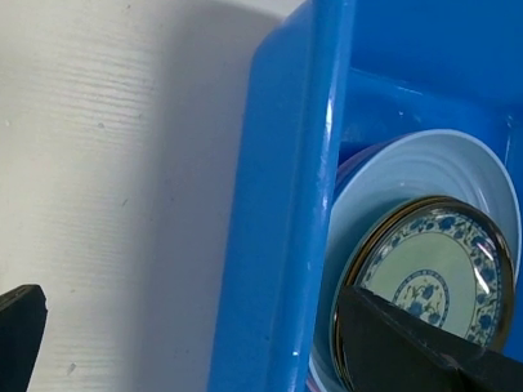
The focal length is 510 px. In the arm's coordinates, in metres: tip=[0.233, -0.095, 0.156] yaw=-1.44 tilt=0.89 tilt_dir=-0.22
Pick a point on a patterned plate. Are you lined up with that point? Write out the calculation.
Patterned plate: at (437, 279)
Spot straight below the gripper: (105, 252)
Offset right in the picture ≈ 0.219 m
Offset up in the picture ≈ -0.026 m
Picture right, in the arm's axes = (cos(yaw), sin(yaw)) = (cos(-1.44), sin(-1.44)) = (0.130, -0.991)
Picture up, in the arm's axes = (-sin(yaw), cos(yaw)) = (0.991, 0.130)
Move = offset right × picture right + offset up × picture up = 0.219 × (0.130, -0.991) + (-0.026) × (0.991, 0.130) = (0.003, -0.220) m
Goal = tip + move = (0.233, -0.095) + (0.003, -0.220) = (0.236, -0.315) m
Distance to move = √(0.003² + (-0.220)²) = 0.220 m
Lined up (within 0.02 m)? 0.220 ≥ 0.02, so no
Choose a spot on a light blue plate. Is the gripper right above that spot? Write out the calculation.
Light blue plate: at (421, 176)
Spot straight below the gripper: (105, 252)
Offset right in the picture ≈ 0.197 m
Offset up in the picture ≈ 0.044 m
Picture right, in the arm's axes = (cos(yaw), sin(yaw)) = (cos(-1.44), sin(-1.44)) = (0.130, -0.991)
Picture up, in the arm's axes = (-sin(yaw), cos(yaw)) = (0.991, 0.130)
Move = offset right × picture right + offset up × picture up = 0.197 × (0.130, -0.991) + 0.044 × (0.991, 0.130) = (0.069, -0.190) m
Goal = tip + move = (0.233, -0.095) + (0.069, -0.190) = (0.302, -0.285) m
Distance to move = √(0.069² + (-0.190)²) = 0.202 m
Lined up (within 0.02 m)? 0.202 ≥ 0.02, so no
